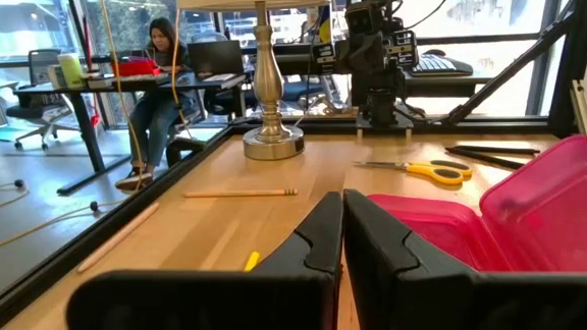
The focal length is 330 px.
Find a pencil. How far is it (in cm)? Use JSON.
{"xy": [96, 257], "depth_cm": 37.8}
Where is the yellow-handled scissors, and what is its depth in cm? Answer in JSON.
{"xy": [446, 171], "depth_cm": 54.1}
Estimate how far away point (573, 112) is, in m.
0.65
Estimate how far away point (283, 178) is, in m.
0.56
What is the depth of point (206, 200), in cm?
50.8
